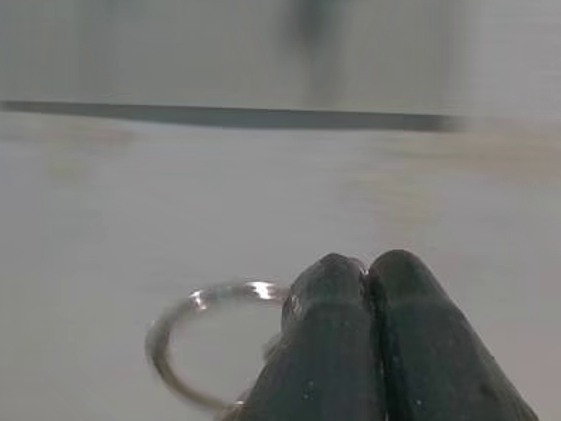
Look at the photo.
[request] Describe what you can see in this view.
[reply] Two dark gripper fingers reach in from the bottom of the view, with a shiny, curved metal ring beside them. Behind them is a pale, whitish surface with faint tan patches. Across the top is a blurred grey area with a darker strip along its lower edge.
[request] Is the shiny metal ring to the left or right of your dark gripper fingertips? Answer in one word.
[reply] Left
[request] Depth reading at the blurred grey panel near [228, 40]? In centimetres, please.
[reply] 33.5
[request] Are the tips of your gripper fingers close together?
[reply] Yes, the two dark fingertips are side by side and almost touching.
